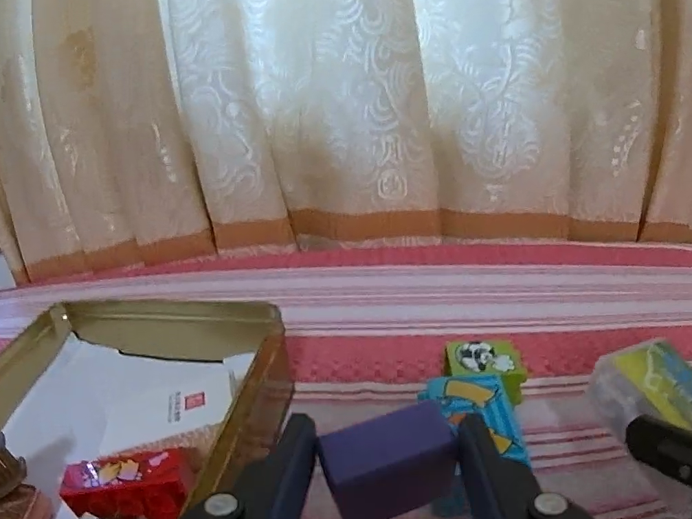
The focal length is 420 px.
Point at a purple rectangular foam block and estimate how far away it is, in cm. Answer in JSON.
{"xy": [391, 465], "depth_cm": 10.8}
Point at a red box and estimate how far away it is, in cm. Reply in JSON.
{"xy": [124, 489], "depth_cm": 13.9}
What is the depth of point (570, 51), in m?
0.344
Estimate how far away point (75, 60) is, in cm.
29.3
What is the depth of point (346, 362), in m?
0.276
